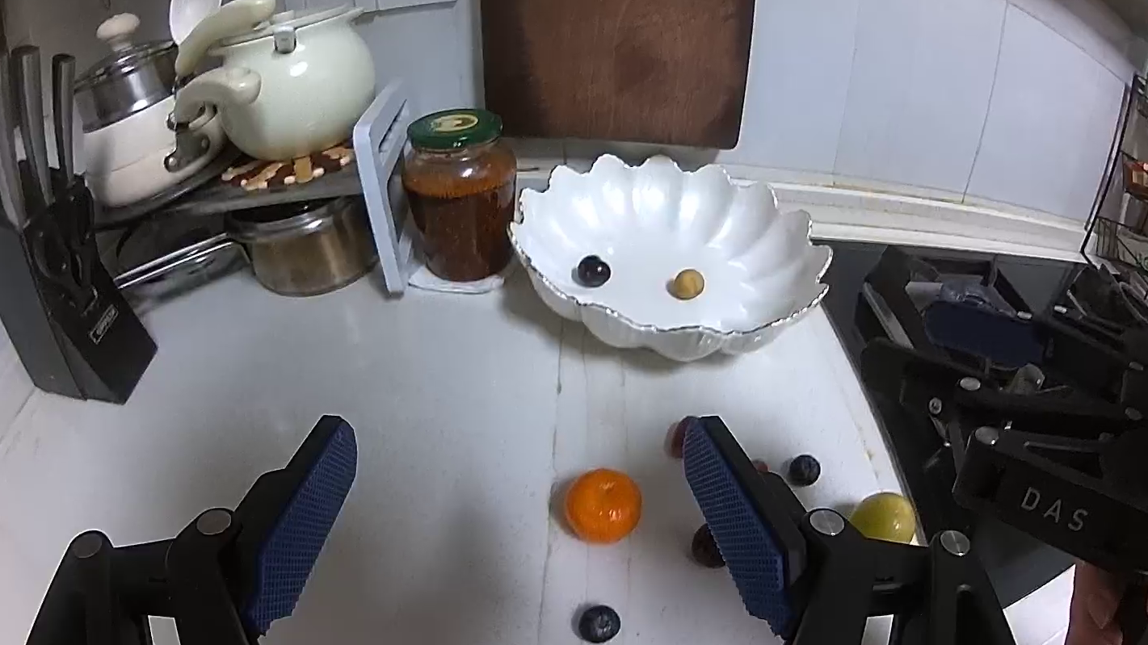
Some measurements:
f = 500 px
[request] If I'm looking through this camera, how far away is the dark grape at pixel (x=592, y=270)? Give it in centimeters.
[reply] 43.3 cm
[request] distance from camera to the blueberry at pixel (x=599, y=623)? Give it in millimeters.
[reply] 215 mm
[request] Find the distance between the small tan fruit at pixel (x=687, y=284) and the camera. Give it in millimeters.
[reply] 414 mm
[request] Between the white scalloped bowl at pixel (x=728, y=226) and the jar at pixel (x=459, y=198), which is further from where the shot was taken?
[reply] the white scalloped bowl
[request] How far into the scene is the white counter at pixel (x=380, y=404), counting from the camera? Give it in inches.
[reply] 14.2 in
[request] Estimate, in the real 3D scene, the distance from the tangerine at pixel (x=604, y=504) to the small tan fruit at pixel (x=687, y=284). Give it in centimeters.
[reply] 22.5 cm
